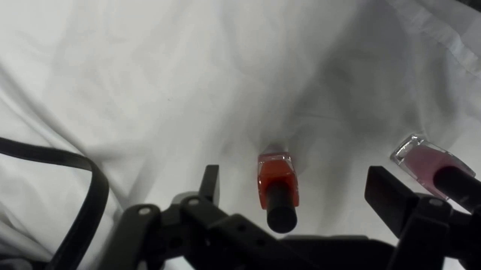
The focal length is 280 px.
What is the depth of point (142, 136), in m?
0.231
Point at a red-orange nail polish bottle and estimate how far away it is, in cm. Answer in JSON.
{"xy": [277, 171], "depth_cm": 19.5}
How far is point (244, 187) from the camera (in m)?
0.236
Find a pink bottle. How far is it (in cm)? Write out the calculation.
Pixel: (428, 165)
Edges: (418, 182), (445, 150)
Size in the image = √((445 - 418)² + (182 - 150)²) = 42 px
Physical size ≈ 2.8 cm
Depth = focal length · physical size / size in the image = 280 · 2.8 / 42 = 18.7 cm
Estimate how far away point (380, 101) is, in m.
0.211
